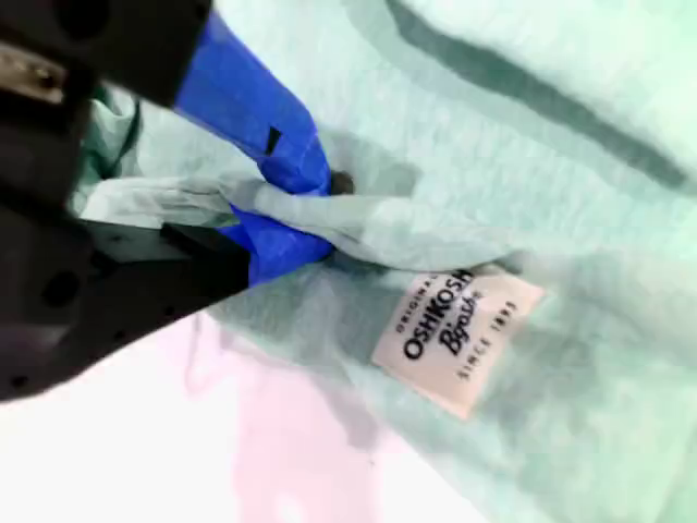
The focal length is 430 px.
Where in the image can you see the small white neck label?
[457, 339]

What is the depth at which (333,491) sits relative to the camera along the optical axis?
12.9 cm
